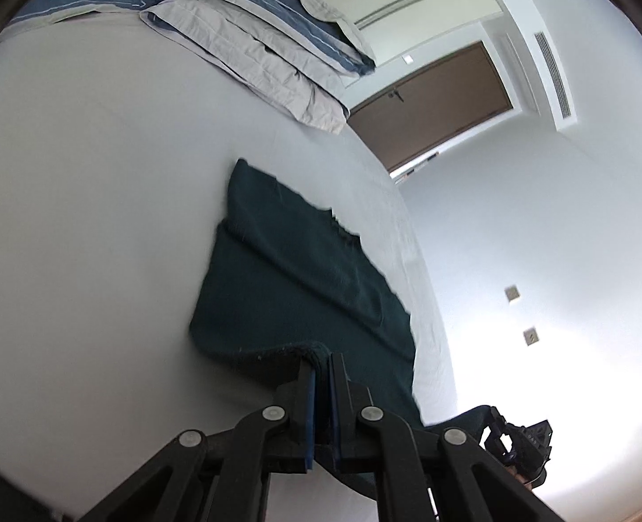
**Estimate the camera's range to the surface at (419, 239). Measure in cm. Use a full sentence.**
The camera is separated from the surface at (419, 239) by 221.6 cm.

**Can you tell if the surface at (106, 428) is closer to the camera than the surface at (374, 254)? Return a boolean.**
true

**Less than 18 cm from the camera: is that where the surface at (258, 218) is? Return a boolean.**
false

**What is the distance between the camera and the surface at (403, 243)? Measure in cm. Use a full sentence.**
Relative to the camera, the surface at (403, 243) sits at a depth of 102.5 cm.

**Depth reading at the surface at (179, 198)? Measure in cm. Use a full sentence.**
The photo places the surface at (179, 198) at a depth of 28.9 cm.

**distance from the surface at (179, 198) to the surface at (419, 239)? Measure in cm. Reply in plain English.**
Straight-line distance, the surface at (179, 198) to the surface at (419, 239): 217.3 cm.

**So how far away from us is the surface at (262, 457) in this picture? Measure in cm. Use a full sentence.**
The camera depth at the surface at (262, 457) is 5.6 cm.

